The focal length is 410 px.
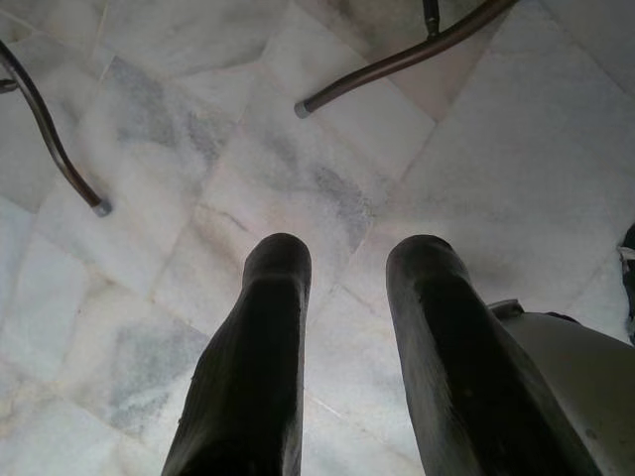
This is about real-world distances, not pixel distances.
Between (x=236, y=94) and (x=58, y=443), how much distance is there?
0.73m

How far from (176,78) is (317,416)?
24.52 inches

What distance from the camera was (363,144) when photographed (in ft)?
2.12

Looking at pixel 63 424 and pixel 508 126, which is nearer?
pixel 508 126

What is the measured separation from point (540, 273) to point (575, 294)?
0.200ft

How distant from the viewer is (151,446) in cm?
73.5

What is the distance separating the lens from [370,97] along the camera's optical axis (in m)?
0.64

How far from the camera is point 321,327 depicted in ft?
2.21

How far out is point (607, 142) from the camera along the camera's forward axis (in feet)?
1.96

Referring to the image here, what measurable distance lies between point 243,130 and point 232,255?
211 millimetres

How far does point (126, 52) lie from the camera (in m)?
0.71

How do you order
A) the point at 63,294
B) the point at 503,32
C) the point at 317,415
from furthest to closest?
the point at 63,294 → the point at 317,415 → the point at 503,32

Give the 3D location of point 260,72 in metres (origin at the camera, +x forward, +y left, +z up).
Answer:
(0.669, 0.098, 0.273)

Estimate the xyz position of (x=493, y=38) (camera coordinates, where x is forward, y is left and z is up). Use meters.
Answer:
(0.608, -0.263, 0.302)

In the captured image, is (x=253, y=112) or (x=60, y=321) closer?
(x=253, y=112)

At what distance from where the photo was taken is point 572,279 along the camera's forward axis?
2.002 ft

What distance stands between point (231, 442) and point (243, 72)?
26.81 inches

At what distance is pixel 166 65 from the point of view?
696 mm

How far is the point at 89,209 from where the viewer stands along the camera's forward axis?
73.4 centimetres

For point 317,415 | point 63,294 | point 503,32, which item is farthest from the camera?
point 63,294

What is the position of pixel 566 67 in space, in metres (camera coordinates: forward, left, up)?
(0.599, -0.367, 0.253)

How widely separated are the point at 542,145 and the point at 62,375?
3.032 feet

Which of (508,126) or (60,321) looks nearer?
(508,126)
